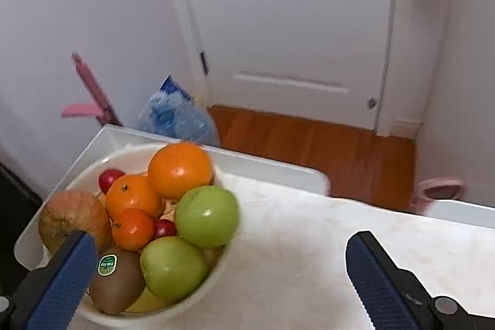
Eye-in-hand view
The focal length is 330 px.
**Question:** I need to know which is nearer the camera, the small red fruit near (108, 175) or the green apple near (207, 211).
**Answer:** the green apple

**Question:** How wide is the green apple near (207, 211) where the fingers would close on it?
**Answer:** approximately 0.050 m

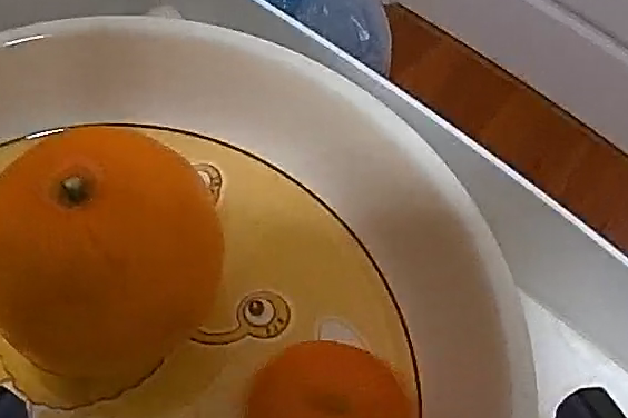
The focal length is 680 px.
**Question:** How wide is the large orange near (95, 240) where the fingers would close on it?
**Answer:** approximately 0.053 m

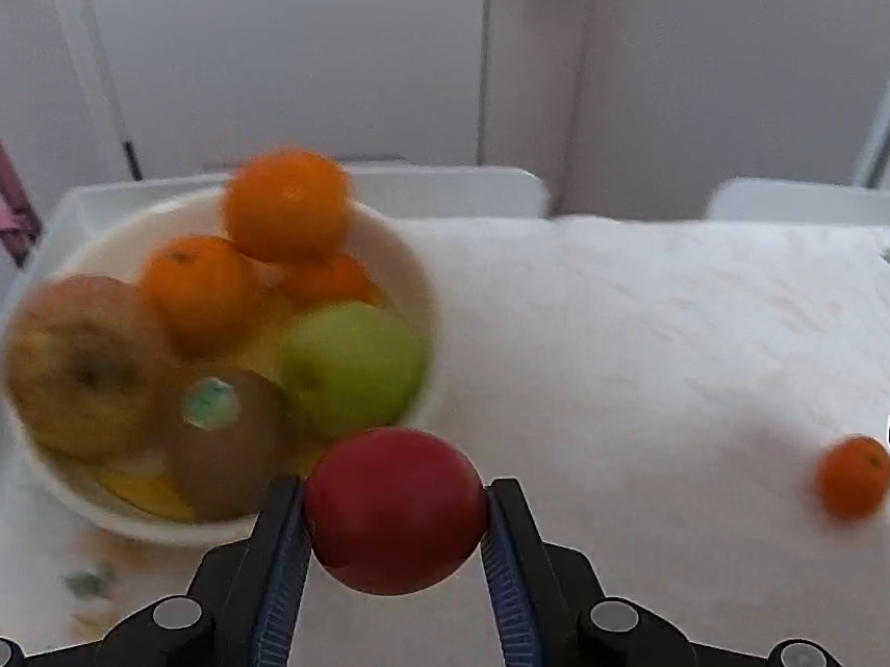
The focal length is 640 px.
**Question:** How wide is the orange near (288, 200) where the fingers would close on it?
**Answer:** approximately 0.057 m

